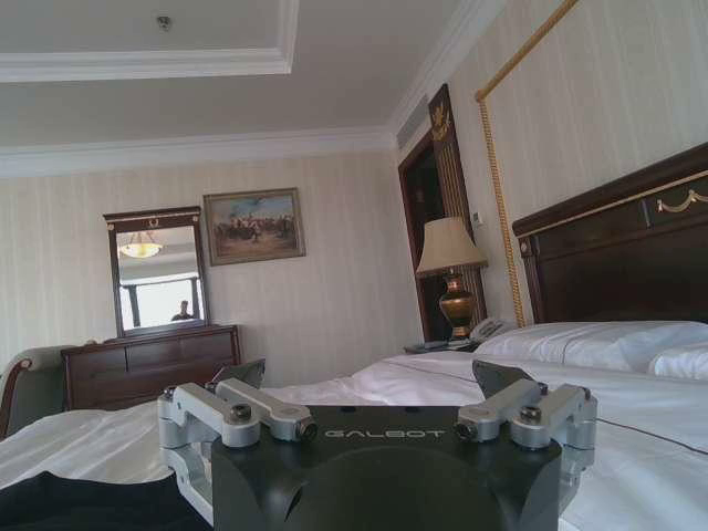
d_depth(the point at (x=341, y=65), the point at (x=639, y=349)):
170 centimetres
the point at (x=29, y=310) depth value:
319 centimetres
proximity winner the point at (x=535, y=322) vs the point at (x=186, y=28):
the point at (x=535, y=322)
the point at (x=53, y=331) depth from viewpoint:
320 centimetres
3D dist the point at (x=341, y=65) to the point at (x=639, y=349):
246 centimetres
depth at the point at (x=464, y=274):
264 centimetres
